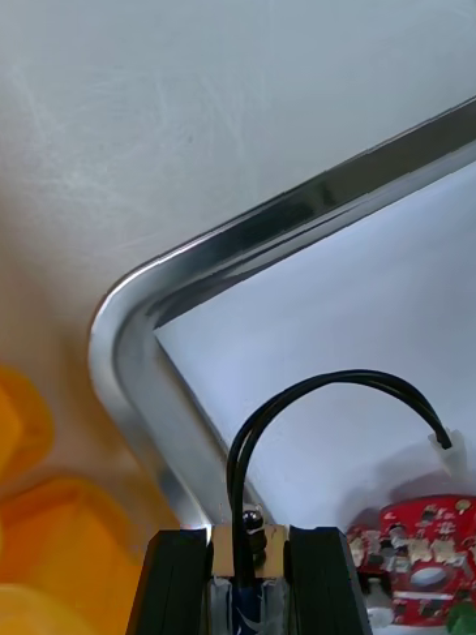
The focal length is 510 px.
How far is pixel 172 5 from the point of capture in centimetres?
17.1

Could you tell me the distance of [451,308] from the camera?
0.200m

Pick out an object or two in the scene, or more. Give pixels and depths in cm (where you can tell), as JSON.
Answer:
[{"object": "looped black cable", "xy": [329, 382]}, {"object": "metal tray", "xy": [121, 329], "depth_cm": 17.5}, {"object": "circuit board", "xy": [440, 558], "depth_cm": 21.8}]

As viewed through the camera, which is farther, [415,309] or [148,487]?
[148,487]

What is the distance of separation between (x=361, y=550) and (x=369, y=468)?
0.035 m

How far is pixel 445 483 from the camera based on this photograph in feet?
0.737

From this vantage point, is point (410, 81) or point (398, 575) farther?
point (398, 575)

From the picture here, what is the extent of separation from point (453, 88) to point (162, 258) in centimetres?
11.9

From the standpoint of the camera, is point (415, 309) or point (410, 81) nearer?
point (410, 81)

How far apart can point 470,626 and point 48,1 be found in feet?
1.012

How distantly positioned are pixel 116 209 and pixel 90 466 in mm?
112

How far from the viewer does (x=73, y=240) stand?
19.7cm

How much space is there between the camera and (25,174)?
0.189 metres

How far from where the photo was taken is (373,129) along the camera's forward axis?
182 mm

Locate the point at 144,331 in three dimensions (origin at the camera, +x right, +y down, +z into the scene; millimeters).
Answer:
(-35, 5, 194)

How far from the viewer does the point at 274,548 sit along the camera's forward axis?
9.9 cm

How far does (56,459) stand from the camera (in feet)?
0.737

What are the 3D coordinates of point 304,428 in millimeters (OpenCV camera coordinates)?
(28, 47, 217)
